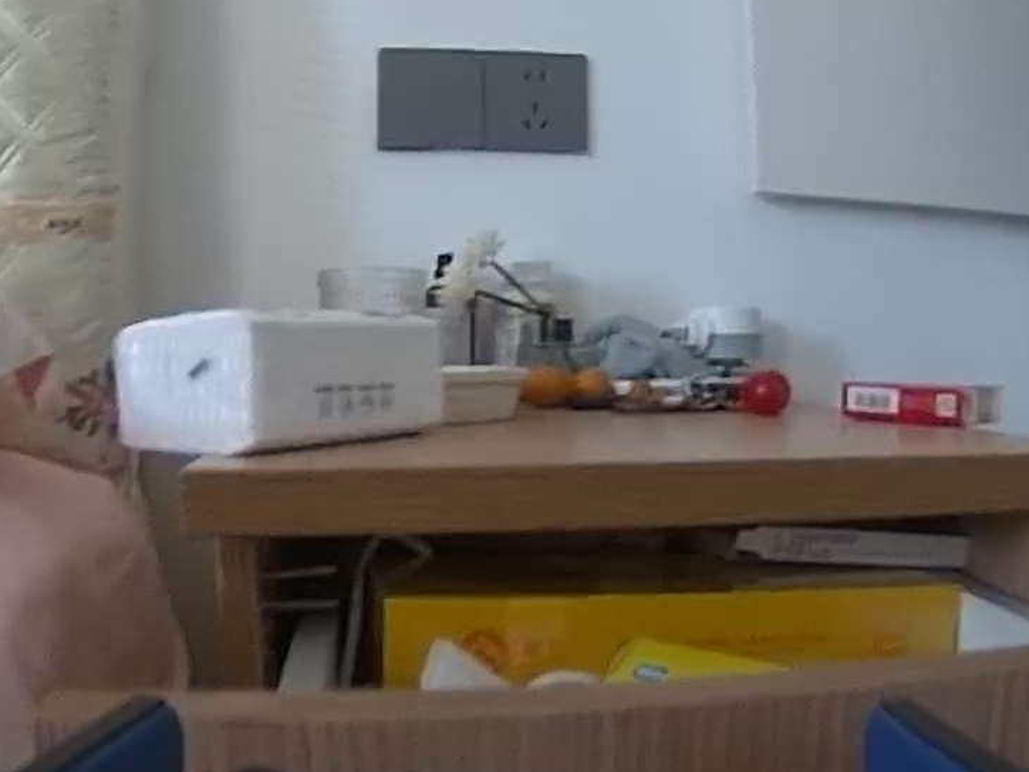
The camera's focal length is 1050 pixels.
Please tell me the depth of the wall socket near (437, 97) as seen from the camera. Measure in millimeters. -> ~803mm
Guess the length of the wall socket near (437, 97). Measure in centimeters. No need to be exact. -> ~17cm
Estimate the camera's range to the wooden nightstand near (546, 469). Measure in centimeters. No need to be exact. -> ~39cm
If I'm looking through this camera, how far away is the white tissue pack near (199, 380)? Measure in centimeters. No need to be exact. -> ~42cm
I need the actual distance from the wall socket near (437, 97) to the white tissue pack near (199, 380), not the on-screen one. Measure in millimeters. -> ~467mm
